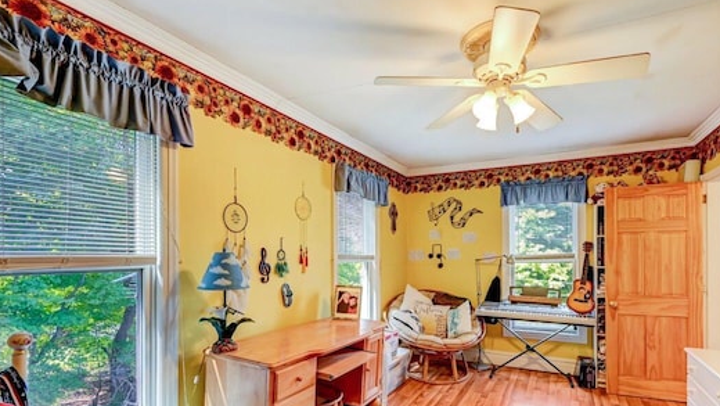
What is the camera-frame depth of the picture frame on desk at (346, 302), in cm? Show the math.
Edges: (348, 285), (348, 319)
Real size across the line of sight ≈ 29.9 cm
Size in pixels = 319 - 285 = 34 px
Focal length ≈ 360 px
Distance from the camera = focal length · real size / size in pixels = 360 · 29.9 / 34 = 316.6 cm
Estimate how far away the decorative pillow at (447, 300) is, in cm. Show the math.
Edges: (433, 294), (467, 300)
Real size across the line of sight ≈ 40.3 cm
Size in pixels = √((467 - 433)² + (300 - 294)²) = 35 px
Distance from the camera = focal length · real size / size in pixels = 360 · 40.3 / 35 = 414.5 cm
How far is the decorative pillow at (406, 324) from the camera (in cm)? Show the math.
Edges: (388, 322), (420, 322)
Real size across the line of sight ≈ 34.2 cm
Size in pixels = 420 - 388 = 32 px
Distance from the camera = focal length · real size / size in pixels = 360 · 34.2 / 32 = 384.8 cm
